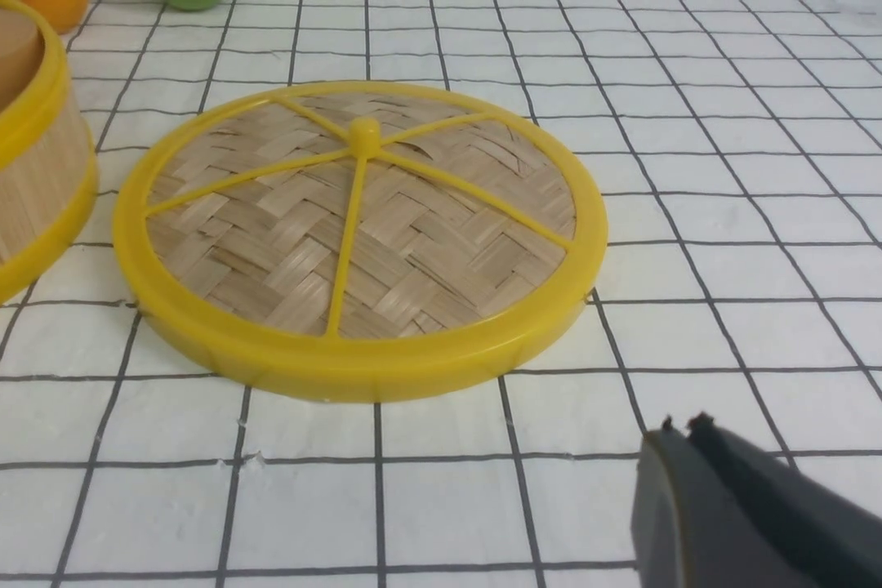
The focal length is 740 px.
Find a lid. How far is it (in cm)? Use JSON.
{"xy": [403, 162], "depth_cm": 32.3}
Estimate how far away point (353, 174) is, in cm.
32.2
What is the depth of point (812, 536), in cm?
8.8
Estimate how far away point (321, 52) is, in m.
0.486
